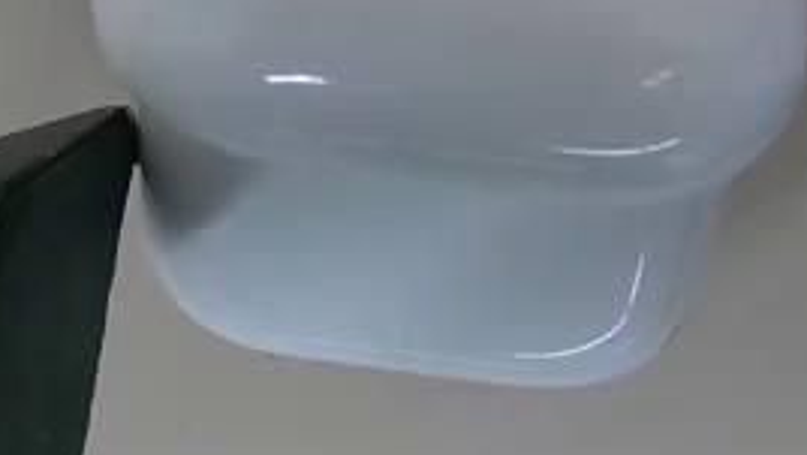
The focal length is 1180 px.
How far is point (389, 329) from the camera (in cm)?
10.0
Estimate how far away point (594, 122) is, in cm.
8.2
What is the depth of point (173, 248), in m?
0.100
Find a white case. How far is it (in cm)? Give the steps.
Position in the image: (450, 128)
Edges: (129, 94), (742, 171)
Size in the image = √((742 − 129)² + (171 − 94)²) = 618 px
True size ≈ 4.6 cm
Depth = focal length × true size / size in the image = 1180 × 4.6 / 618 = 8.8 cm
